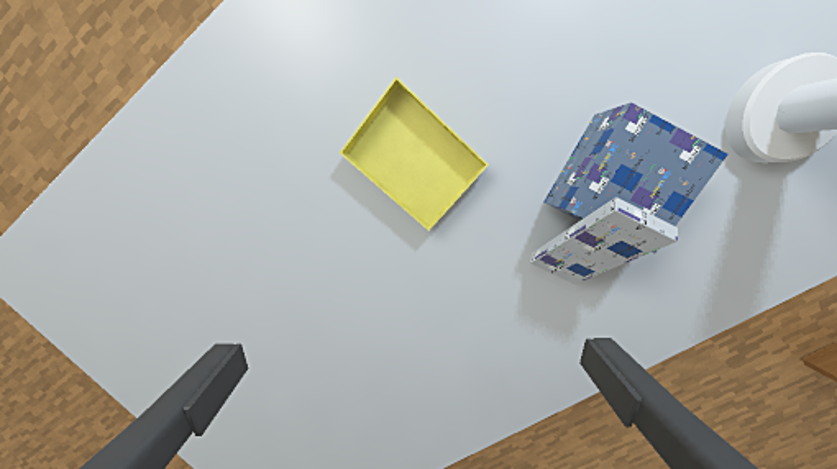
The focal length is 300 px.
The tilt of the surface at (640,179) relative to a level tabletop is 0°.
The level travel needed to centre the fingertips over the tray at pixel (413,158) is 6.3 cm.
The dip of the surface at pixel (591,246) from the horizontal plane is 47°.
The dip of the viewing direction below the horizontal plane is 77°.
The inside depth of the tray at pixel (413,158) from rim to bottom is 1.9 cm.
